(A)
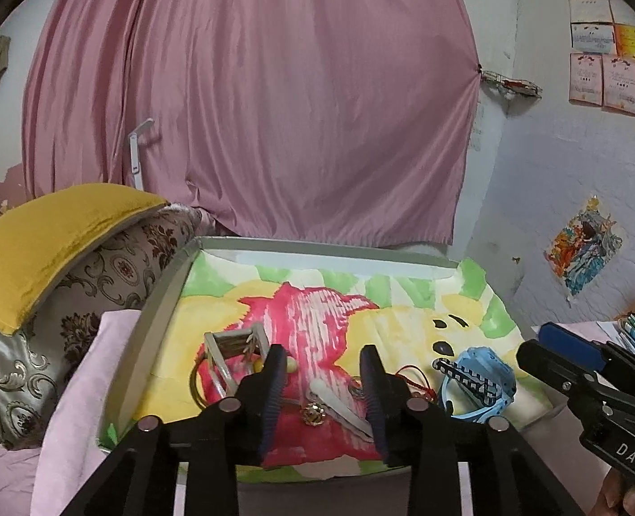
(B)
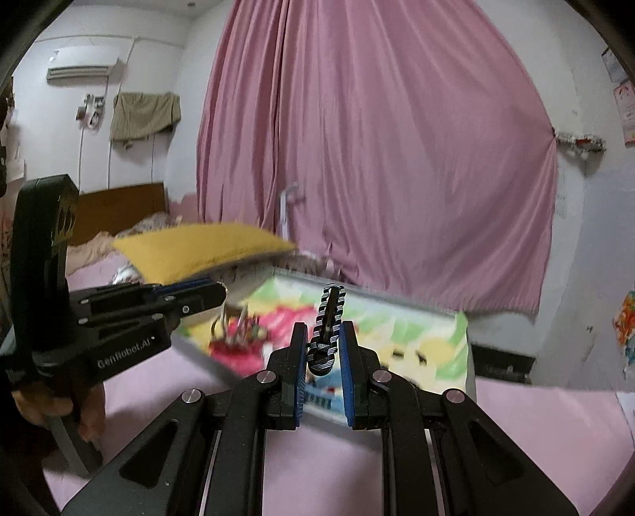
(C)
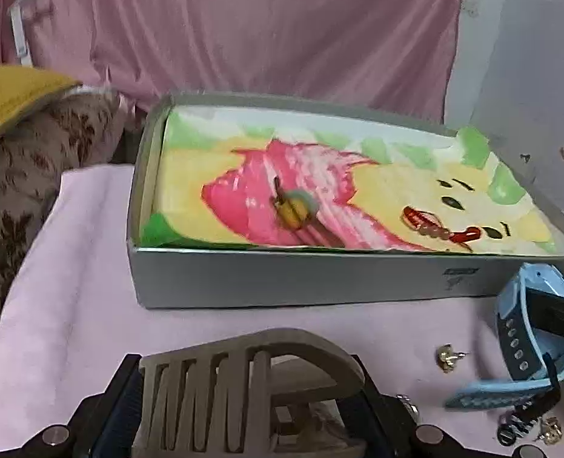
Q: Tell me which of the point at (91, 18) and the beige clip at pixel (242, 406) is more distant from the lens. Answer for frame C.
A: The point at (91, 18)
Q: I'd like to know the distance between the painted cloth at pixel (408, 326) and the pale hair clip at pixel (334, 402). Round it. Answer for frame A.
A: 13 centimeters
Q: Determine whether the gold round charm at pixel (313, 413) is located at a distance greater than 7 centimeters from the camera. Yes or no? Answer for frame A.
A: Yes
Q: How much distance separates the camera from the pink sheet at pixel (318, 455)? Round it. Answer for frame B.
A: 16 centimeters
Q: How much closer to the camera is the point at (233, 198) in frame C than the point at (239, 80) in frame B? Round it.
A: 107 centimeters
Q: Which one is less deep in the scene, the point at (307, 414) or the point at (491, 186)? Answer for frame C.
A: The point at (307, 414)
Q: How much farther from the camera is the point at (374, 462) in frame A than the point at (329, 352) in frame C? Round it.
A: 4 centimeters
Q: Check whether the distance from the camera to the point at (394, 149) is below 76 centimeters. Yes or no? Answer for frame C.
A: Yes
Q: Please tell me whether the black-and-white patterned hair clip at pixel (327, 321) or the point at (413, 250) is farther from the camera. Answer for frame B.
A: The point at (413, 250)
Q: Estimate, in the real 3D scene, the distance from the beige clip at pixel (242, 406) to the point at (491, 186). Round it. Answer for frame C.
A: 38 centimeters
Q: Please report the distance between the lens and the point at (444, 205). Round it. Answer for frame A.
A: 128 centimeters
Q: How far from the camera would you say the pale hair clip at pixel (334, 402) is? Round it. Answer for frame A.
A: 16 centimeters
